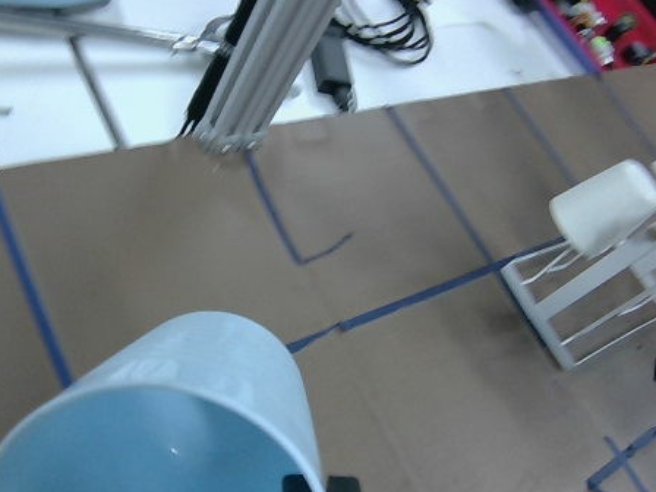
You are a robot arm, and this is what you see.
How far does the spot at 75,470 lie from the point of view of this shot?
Around 170 millimeters.
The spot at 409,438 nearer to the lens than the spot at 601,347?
yes
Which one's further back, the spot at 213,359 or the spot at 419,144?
I'd go with the spot at 419,144.
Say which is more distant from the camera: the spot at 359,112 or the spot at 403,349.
It's the spot at 359,112.
